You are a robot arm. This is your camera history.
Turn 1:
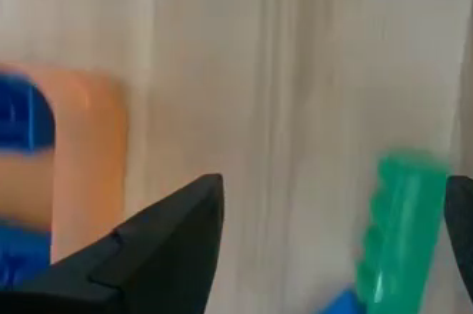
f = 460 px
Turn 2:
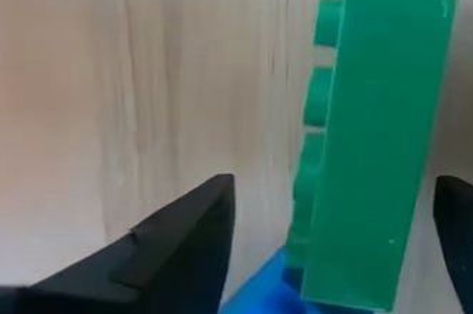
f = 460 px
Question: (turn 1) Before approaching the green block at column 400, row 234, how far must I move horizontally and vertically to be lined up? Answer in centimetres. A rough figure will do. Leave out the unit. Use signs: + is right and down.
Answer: (+3, +5)

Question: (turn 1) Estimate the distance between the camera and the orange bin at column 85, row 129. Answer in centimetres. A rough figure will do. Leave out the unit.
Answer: 17

